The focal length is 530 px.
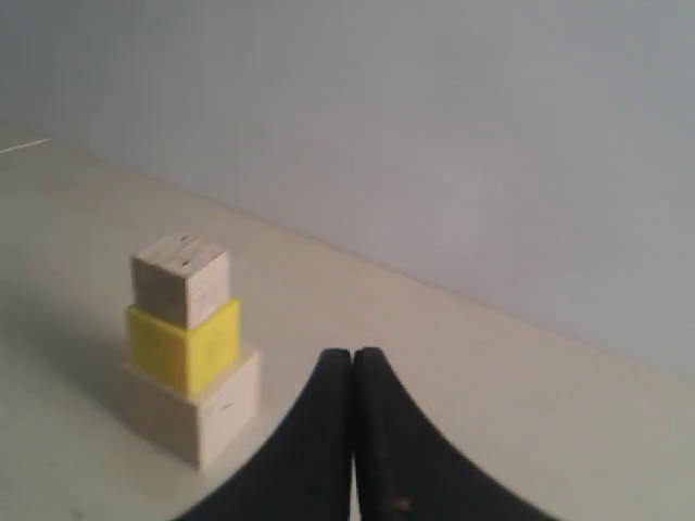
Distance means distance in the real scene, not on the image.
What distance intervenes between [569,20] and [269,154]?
0.425m

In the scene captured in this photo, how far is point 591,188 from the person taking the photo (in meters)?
0.594

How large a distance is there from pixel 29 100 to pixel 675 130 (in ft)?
3.313

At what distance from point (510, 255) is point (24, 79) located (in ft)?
2.903

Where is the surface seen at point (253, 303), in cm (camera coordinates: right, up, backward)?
(-11.2, -7.7, -65.2)

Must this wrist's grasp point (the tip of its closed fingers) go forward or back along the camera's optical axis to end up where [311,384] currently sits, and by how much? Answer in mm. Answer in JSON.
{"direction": "back", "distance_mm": 22}

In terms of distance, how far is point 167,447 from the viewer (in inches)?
18.01

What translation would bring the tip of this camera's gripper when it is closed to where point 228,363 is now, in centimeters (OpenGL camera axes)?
(-9.9, -6.9, -32.8)

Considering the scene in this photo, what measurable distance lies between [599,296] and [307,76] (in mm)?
454

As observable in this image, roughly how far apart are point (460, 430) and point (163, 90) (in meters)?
0.645

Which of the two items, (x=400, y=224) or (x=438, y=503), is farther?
(x=400, y=224)

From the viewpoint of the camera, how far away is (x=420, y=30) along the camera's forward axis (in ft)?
1.997

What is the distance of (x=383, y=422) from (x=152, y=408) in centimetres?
40.9

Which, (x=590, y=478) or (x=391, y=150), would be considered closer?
(x=590, y=478)

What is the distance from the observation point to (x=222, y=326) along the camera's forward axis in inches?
16.56

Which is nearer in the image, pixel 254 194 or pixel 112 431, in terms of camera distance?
pixel 112 431

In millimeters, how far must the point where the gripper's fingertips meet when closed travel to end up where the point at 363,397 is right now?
26

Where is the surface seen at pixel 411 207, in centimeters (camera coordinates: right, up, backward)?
(8.7, 4.3, -71.0)

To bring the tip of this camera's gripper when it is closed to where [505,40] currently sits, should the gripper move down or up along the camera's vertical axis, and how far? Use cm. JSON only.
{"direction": "up", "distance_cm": 24.5}

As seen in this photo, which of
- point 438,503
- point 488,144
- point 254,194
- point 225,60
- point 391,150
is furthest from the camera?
point 254,194

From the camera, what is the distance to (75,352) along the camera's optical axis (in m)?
0.547

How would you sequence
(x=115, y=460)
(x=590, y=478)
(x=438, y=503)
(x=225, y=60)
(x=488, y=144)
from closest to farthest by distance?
(x=438, y=503) < (x=115, y=460) < (x=590, y=478) < (x=488, y=144) < (x=225, y=60)

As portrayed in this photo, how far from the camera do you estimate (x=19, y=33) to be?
91.6 centimetres

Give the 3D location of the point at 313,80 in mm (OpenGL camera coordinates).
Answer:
(-42, 208, -700)

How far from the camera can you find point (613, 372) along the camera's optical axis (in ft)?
2.054

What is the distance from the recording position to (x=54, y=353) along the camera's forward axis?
1.779 feet

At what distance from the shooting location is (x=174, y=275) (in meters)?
0.373
